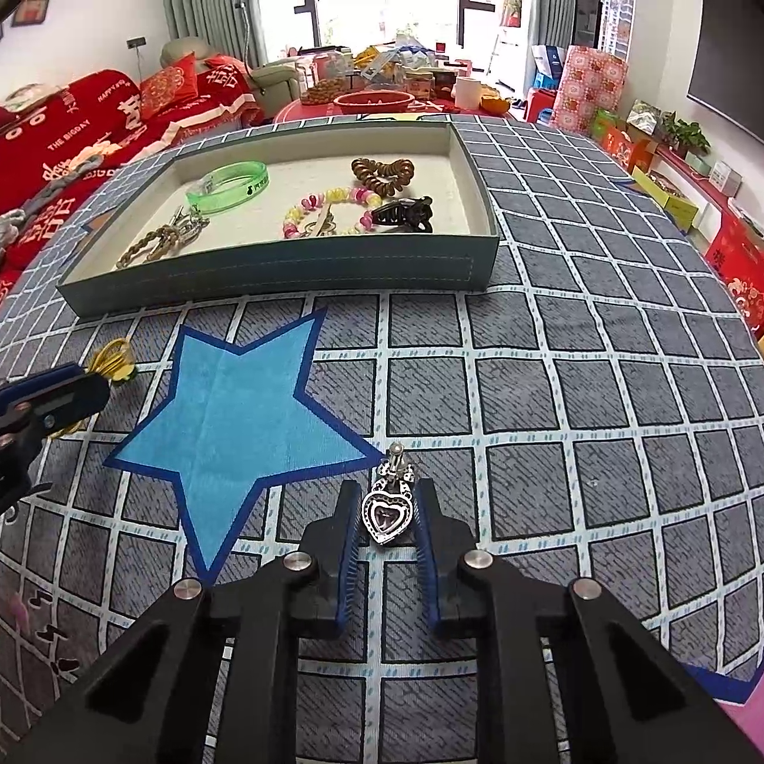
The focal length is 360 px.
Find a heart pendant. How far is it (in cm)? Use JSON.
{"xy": [387, 515], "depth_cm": 12.4}
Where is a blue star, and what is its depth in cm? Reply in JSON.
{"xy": [241, 411], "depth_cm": 14.9}
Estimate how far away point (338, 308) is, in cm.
17.8
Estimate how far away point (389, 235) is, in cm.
15.1
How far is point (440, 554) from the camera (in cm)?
7.9
